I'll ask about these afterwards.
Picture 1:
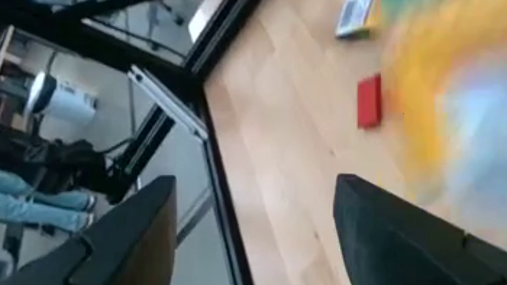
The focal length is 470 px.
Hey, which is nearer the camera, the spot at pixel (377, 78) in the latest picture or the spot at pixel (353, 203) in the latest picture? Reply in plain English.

the spot at pixel (353, 203) in the latest picture

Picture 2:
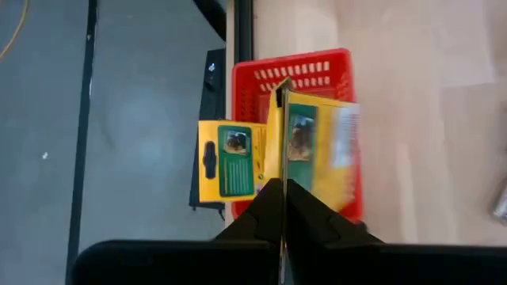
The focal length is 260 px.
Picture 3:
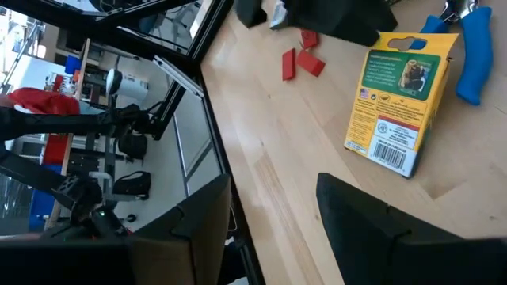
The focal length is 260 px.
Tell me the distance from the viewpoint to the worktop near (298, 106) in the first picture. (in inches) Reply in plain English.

Looks like 19.5 in.

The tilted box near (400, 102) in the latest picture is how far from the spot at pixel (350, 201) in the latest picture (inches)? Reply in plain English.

About 6.9 in apart.

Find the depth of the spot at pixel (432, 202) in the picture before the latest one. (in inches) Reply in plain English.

It's about 9.5 in away.

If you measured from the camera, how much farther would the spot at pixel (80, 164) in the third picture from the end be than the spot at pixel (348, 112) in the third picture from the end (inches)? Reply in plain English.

Depth difference is 13.1 in.

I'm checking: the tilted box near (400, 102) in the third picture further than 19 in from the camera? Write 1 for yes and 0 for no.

0

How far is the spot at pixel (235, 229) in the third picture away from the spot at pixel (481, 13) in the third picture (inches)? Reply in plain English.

The distance is about 14.5 in.

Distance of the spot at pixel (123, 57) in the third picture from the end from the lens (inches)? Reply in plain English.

It's roughly 25.9 in from the lens.

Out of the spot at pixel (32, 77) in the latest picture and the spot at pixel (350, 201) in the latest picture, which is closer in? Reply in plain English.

The spot at pixel (350, 201) in the latest picture.

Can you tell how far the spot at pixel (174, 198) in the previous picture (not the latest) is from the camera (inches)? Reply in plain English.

The depth is 51.2 in.

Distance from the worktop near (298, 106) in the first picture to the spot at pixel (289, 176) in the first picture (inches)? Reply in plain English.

3.0 in

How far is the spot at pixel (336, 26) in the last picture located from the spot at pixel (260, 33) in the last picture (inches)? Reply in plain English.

I get 10.6 in.

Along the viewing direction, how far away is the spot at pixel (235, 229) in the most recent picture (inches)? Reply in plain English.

About 15.5 in from the camera.

